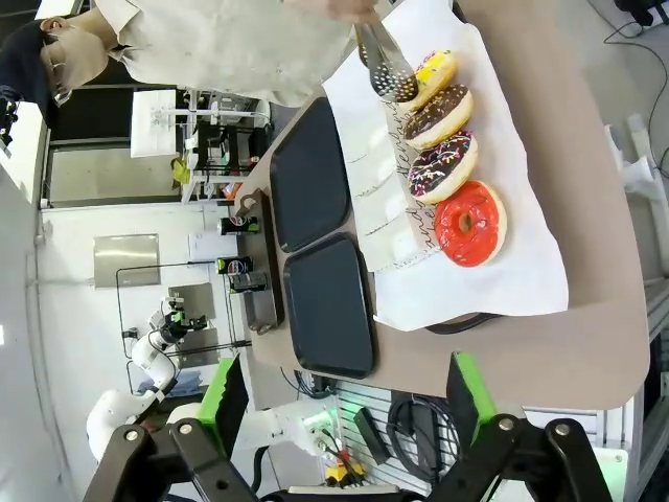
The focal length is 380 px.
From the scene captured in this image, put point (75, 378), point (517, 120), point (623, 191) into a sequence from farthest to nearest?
1. point (75, 378)
2. point (517, 120)
3. point (623, 191)

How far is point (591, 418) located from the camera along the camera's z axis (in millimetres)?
420

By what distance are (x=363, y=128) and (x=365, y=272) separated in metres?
0.24

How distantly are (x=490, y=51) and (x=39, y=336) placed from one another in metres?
5.02

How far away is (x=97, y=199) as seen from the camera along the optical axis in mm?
4248

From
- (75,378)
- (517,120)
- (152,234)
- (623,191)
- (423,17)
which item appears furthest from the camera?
(152,234)

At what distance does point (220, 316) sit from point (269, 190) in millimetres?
3978

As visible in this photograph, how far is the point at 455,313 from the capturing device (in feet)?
1.43

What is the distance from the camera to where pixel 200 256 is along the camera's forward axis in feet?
15.30

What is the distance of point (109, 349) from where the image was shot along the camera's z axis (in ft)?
12.93

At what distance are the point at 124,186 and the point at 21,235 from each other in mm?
1565

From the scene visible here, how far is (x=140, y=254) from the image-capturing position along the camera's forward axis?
4358mm

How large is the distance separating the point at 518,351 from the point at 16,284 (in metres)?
4.65

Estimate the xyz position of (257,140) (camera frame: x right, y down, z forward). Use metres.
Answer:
(-0.771, -1.170, 3.590)

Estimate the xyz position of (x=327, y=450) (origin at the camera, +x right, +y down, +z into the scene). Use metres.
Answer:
(-0.024, 0.602, 1.086)

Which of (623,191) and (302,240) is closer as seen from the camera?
(623,191)

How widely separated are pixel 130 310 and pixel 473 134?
15.460 ft

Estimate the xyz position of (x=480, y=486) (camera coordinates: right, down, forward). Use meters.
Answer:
(0.032, 0.050, 0.068)

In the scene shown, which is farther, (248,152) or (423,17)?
(248,152)

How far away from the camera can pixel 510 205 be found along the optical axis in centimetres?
35.0

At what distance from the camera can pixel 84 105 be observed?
4072 mm

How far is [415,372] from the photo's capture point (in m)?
0.54
